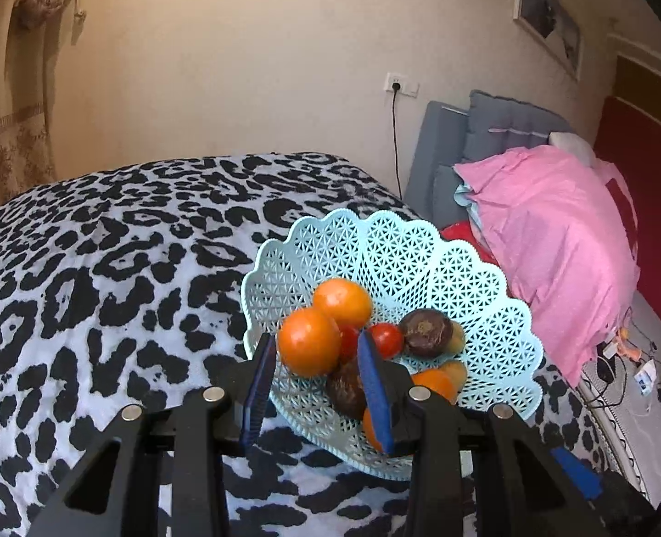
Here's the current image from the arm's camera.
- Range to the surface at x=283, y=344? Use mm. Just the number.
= 147
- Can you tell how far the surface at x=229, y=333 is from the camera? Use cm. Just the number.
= 19.0
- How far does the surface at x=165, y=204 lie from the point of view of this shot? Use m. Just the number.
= 0.298
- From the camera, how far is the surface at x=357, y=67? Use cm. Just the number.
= 96.0
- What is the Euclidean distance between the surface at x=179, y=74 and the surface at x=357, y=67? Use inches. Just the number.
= 27.9
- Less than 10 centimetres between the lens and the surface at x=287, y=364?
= No
